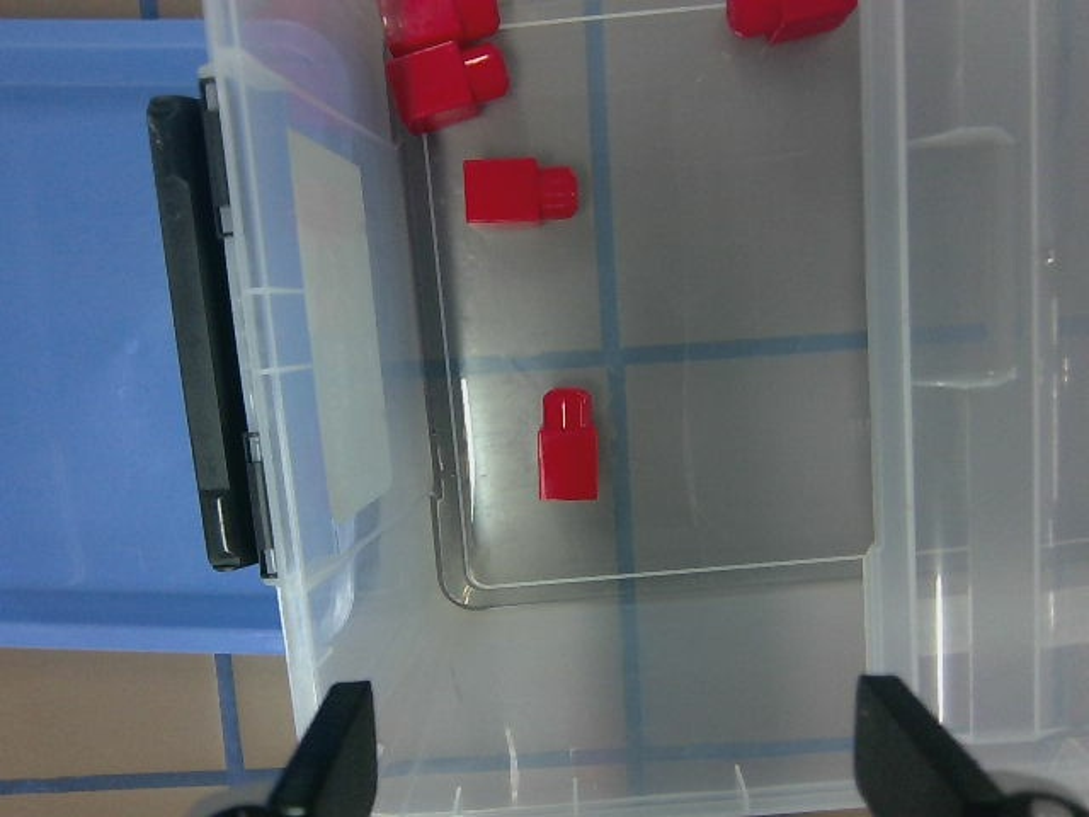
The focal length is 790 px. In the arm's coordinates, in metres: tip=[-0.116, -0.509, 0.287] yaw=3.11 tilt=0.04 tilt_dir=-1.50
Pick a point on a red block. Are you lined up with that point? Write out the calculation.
Red block: pixel (565, 441)
Spot straight below the gripper: (579, 488)
Error right in the picture ≈ -0.006 m
Error up in the picture ≈ 0.025 m
Picture right, in the arm's axes = (cos(yaw), sin(yaw)) = (cos(3.11), sin(3.11)) = (-1.000, 0.032)
Picture up, in the arm's axes = (-sin(yaw), cos(yaw)) = (-0.032, -1.000)
Move = error right × picture right + error up × picture up = -0.006 × (-1.000, 0.032) + 0.025 × (-0.032, -1.000) = (0.005, -0.025) m
Target = tip + move = (-0.116, -0.509) + (0.005, -0.025) = (-0.111, -0.534) m
Distance to move = √(0.005² + (-0.025)²) = 0.025 m
Lined up (within 0.02 m)? 0.025 ≥ 0.02, so no
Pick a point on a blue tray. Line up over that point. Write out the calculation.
Blue tray: pixel (104, 569)
Spot straight below the gripper: (579, 488)
Error right in the picture ≈ -0.278 m
Error up in the picture ≈ -0.049 m
Picture right, in the arm's axes = (cos(yaw), sin(yaw)) = (cos(3.11), sin(3.11)) = (-1.000, 0.032)
Picture up, in the arm's axes = (-sin(yaw), cos(yaw)) = (-0.032, -1.000)
Move = error right × picture right + error up × picture up = -0.278 × (-1.000, 0.032) + (-0.049) × (-0.032, -1.000) = (0.280, 0.040) m
Target = tip + move = (-0.116, -0.509) + (0.280, 0.040) = (0.164, -0.469) m
Distance to move = √(0.280² + 0.040²) = 0.283 m
Lined up already (within 0.02 m)? 0.283 ≥ 0.02, so no
